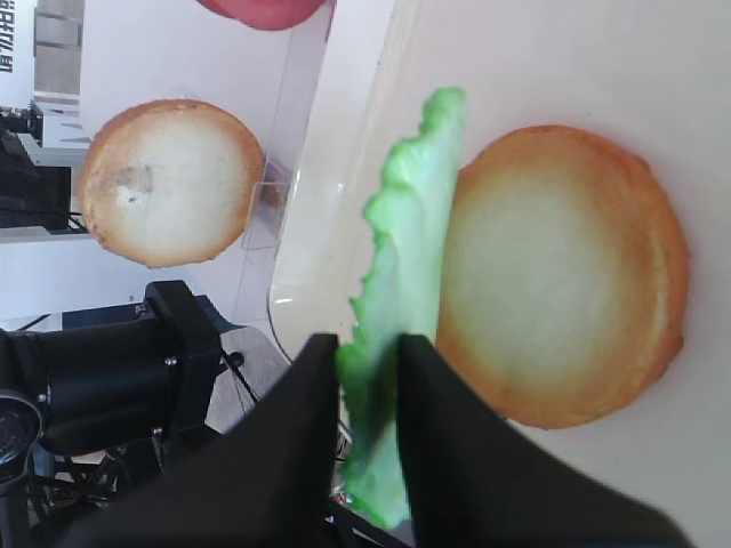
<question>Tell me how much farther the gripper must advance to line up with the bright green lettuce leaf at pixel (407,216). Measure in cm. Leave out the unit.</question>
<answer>0.9</answer>
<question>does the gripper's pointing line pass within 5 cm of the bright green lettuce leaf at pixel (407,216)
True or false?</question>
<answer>True</answer>
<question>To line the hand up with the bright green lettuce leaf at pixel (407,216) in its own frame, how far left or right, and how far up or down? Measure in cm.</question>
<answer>0.9 to the right; 3.3 up</answer>
